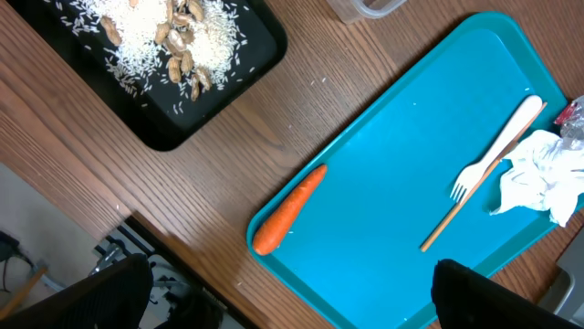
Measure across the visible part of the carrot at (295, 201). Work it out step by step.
True size ~ 13.5 cm
Endpoints: (257, 253), (323, 164)
Size in the image = sqrt((323 - 257)**2 + (253 - 164)**2) = 111 px
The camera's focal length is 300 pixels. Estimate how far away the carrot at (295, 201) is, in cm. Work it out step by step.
Depth = focal length * true size / size in the image = 300 * 13.5 / 111 = 36.5 cm
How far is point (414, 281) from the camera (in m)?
0.423
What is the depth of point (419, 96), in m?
0.353
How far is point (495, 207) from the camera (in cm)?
40.0
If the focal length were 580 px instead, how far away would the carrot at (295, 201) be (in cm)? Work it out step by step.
Depth = focal length * true size / size in the image = 580 * 13.5 / 111 = 70.5 cm
